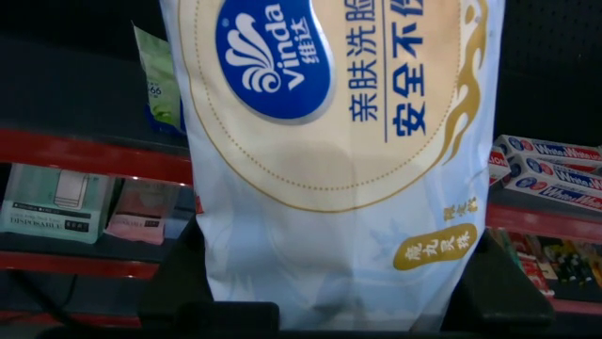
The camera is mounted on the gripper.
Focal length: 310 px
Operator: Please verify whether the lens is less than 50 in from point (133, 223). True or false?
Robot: true
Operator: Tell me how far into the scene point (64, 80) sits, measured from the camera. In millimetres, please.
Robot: 360
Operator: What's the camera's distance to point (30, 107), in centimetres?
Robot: 32.7
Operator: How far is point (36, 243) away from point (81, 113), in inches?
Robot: 17.9
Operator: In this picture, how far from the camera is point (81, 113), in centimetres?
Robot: 33.6
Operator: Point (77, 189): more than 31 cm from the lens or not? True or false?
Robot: true
